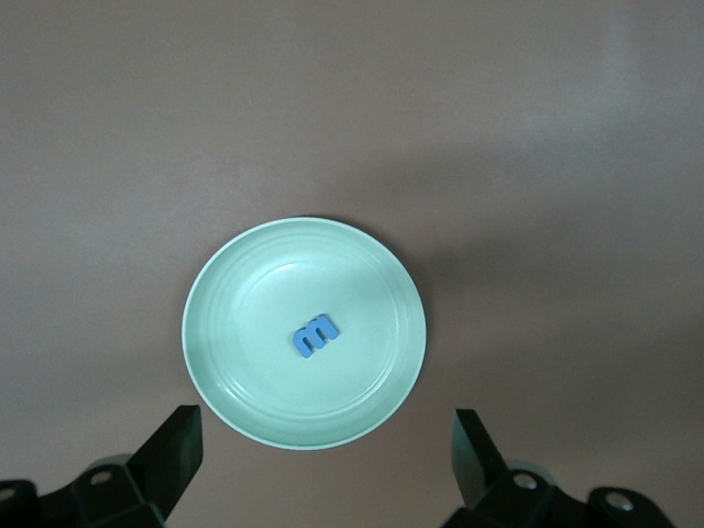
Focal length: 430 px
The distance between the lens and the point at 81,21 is 32cm.
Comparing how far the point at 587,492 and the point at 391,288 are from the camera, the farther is the point at 587,492.
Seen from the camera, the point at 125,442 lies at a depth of 38cm.
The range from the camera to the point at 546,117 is 35cm.
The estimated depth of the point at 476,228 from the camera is 37cm.
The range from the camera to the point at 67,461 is 39cm.
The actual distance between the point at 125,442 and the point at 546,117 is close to 47cm.
